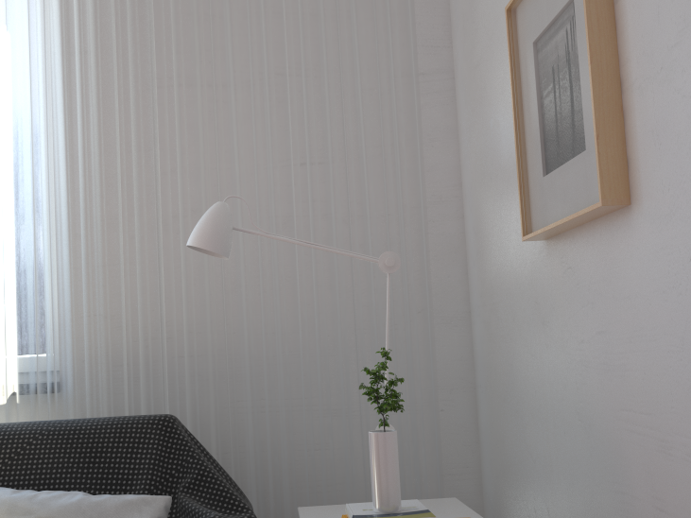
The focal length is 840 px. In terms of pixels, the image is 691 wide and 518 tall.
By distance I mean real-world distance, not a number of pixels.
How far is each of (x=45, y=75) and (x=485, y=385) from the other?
1.53 metres

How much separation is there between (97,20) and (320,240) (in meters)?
0.91

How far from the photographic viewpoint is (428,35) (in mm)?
2593

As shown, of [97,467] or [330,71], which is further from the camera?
[330,71]

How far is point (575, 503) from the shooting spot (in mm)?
1722

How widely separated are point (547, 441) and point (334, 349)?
71 cm

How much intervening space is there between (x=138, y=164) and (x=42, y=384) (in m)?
0.68

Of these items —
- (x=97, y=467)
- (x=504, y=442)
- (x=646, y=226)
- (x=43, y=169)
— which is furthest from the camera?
(x=43, y=169)

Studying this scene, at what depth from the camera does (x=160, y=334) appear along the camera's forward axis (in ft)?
7.65

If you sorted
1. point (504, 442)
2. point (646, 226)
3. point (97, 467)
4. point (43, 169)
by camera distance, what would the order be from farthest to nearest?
point (43, 169) → point (504, 442) → point (97, 467) → point (646, 226)

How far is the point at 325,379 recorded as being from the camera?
7.82ft

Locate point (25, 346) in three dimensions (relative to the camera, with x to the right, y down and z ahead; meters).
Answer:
(-0.89, 0.24, 2.29)

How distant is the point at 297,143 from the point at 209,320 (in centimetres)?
57

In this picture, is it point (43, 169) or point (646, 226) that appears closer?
point (646, 226)

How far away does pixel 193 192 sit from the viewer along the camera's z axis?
2.38 metres

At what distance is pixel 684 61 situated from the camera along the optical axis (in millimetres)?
1235

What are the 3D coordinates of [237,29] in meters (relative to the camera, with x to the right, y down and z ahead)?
(-0.32, -0.67, 2.46)

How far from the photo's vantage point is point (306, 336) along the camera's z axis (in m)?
2.38

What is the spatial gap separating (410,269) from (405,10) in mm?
764

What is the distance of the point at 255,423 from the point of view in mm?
2347

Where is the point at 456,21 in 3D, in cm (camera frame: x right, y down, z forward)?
(33, -71, 254)

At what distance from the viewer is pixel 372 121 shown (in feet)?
8.07

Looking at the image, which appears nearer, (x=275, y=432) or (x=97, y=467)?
(x=97, y=467)
